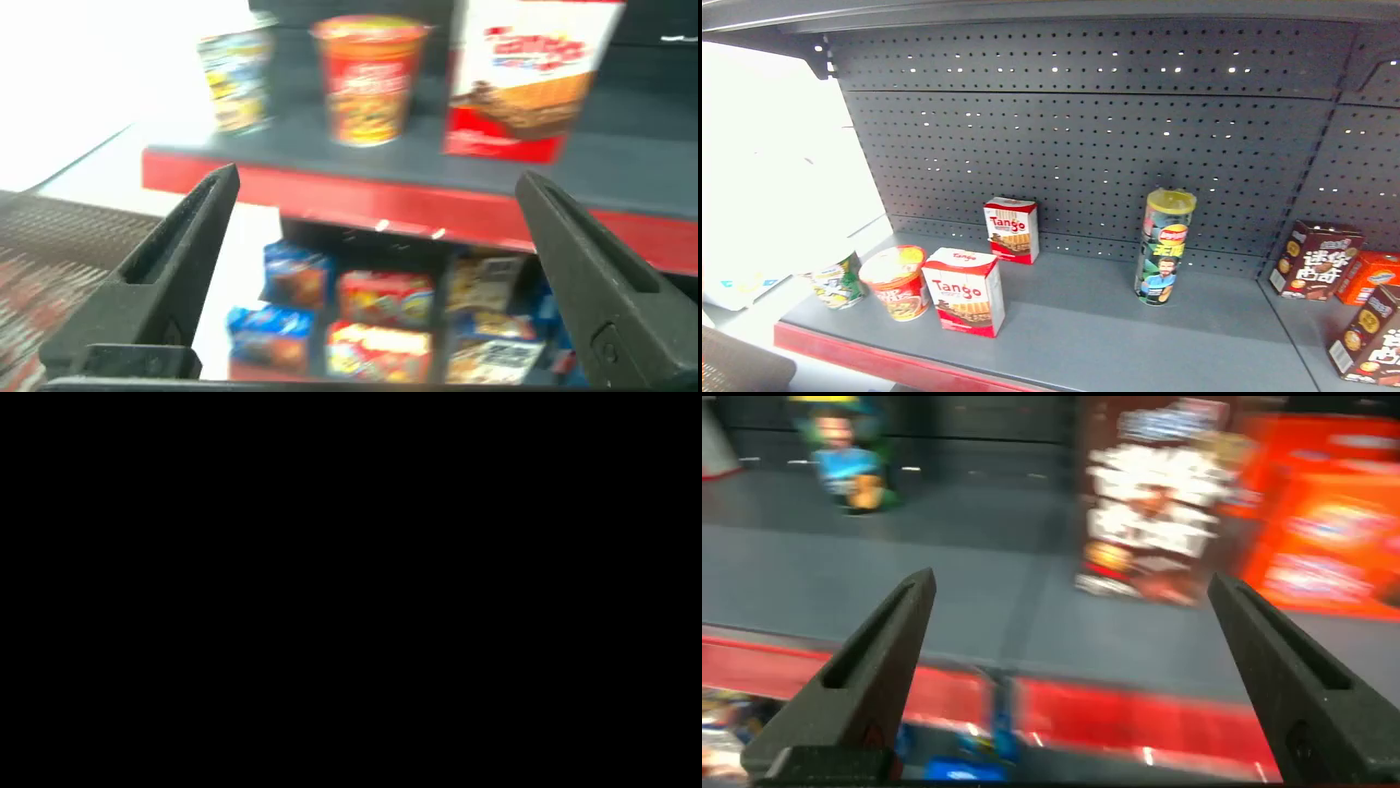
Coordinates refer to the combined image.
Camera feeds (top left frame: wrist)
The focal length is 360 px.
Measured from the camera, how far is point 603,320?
0.260 ft

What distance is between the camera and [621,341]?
2.90 inches

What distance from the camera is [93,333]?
65mm

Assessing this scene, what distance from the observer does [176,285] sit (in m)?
0.081

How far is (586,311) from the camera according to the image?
8.6 centimetres

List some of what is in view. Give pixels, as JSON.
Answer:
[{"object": "red cup", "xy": [366, 80]}]

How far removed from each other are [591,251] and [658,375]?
1.16 inches

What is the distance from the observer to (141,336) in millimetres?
66

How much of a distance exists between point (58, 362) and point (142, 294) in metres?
0.017

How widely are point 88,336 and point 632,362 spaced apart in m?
0.105

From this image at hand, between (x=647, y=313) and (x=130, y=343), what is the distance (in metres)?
0.099

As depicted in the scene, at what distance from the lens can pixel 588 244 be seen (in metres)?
0.089

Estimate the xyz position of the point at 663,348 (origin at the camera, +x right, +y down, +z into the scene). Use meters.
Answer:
(0.057, 0.027, 0.064)

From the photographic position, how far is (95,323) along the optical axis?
6.7cm

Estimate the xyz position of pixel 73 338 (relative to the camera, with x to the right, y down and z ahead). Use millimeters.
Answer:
(-50, 26, 64)
